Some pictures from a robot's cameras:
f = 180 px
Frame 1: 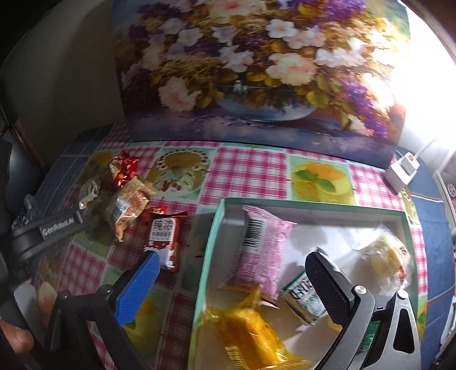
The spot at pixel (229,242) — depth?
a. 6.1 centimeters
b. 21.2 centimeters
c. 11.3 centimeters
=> b
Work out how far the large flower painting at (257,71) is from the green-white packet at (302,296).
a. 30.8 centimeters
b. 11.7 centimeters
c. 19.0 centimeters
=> a
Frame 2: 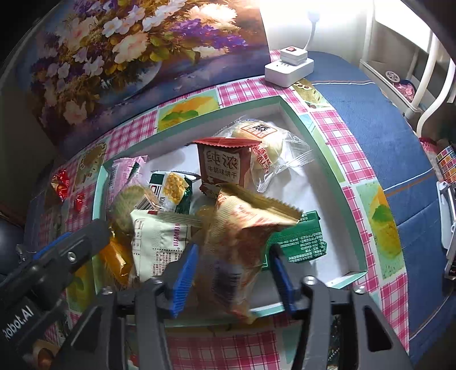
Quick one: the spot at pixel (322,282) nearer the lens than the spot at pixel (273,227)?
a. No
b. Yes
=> b
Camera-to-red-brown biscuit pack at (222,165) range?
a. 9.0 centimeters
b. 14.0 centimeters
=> b
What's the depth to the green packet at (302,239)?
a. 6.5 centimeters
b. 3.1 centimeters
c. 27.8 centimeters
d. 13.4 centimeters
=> d
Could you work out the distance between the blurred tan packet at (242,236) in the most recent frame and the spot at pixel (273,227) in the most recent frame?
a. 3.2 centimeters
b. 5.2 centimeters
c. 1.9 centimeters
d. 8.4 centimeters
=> c
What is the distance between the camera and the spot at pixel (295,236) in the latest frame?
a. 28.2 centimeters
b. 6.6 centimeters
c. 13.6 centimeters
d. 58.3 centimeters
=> c
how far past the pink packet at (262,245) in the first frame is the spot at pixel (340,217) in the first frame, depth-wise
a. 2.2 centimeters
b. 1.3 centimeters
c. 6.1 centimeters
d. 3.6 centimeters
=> d
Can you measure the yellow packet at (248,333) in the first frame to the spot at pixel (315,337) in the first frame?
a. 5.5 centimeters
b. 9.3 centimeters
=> b
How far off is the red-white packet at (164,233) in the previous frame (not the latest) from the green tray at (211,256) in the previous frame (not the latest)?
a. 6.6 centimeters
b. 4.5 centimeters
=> a
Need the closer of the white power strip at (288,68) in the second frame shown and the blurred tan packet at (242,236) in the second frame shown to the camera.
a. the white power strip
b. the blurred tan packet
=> b
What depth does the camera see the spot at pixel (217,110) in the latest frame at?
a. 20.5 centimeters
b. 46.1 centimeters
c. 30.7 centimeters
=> a
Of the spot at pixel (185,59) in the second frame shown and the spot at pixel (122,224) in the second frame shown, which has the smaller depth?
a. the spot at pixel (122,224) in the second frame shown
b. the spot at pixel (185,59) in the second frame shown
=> a
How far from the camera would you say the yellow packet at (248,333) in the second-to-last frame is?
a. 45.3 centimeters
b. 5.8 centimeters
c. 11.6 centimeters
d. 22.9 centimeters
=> c
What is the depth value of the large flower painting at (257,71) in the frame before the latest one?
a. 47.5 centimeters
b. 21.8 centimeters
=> b
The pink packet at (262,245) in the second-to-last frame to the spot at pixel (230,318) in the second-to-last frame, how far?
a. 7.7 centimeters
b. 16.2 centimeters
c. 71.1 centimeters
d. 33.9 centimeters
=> a
